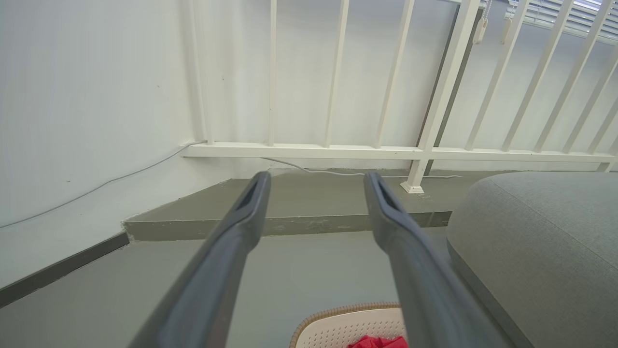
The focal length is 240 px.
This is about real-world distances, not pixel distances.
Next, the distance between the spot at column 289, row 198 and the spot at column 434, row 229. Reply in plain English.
The estimated distance from the spot at column 434, row 229 to the spot at column 289, row 198 is 537 millimeters.
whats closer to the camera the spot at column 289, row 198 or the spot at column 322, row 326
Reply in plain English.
Of the spot at column 289, row 198 and the spot at column 322, row 326, the shallower in depth is the spot at column 322, row 326.
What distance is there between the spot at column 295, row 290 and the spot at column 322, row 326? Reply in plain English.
distance from the spot at column 295, row 290 to the spot at column 322, row 326 is roughly 196 millimeters
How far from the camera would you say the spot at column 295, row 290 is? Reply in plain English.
By my estimate, the spot at column 295, row 290 is 602 millimeters from the camera.
